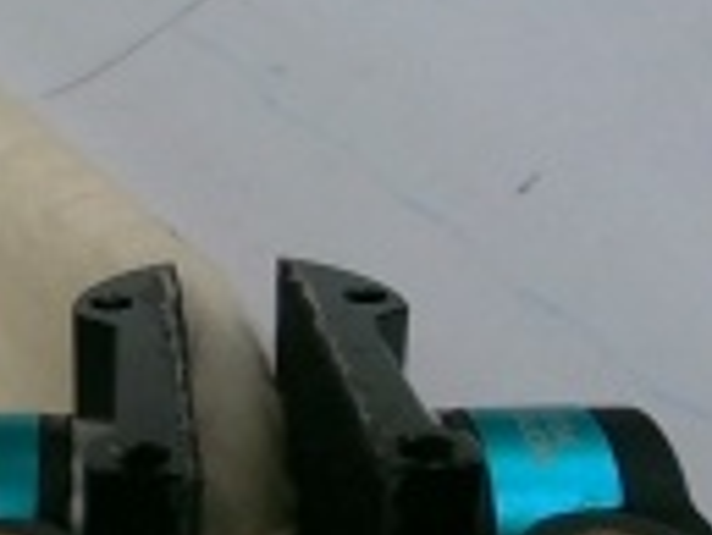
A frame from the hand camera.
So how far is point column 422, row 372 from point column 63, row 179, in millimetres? 52 mm
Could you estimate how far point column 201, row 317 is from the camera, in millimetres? 106 mm
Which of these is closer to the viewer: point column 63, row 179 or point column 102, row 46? point column 63, row 179
